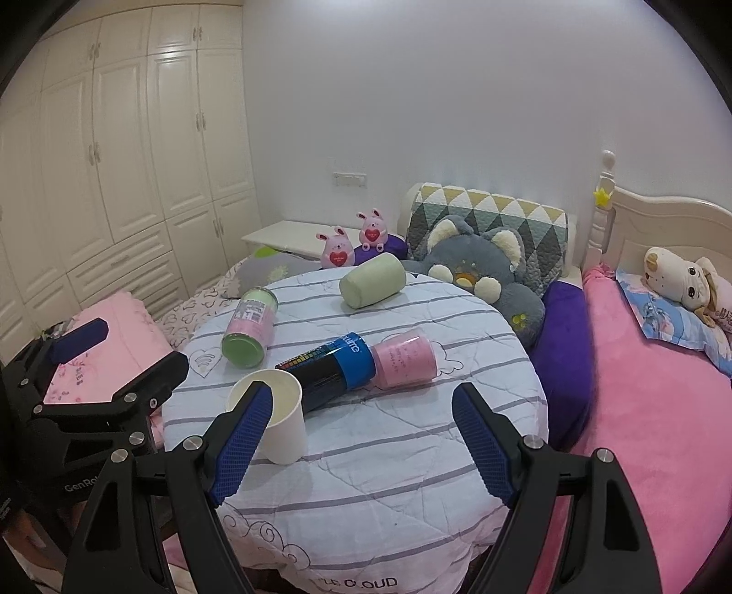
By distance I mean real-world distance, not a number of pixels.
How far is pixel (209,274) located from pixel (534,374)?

roughly 206.6 cm

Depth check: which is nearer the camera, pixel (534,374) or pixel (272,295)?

pixel (534,374)

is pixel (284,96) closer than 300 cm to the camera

yes

